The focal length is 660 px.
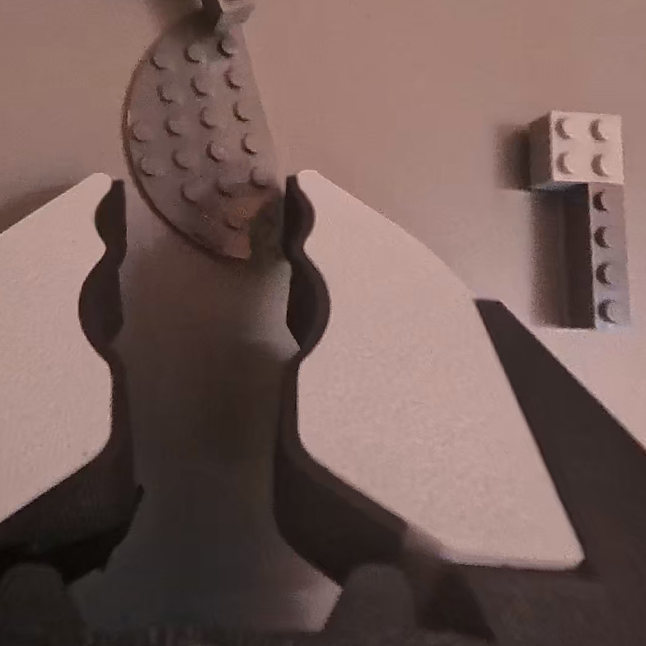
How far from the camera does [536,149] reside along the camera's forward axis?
0.528ft

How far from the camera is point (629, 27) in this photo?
17.3 centimetres

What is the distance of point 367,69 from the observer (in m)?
0.158

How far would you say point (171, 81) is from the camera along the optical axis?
0.145m

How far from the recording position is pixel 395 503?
0.073m

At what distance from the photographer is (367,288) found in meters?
0.098

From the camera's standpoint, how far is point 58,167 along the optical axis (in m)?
0.141
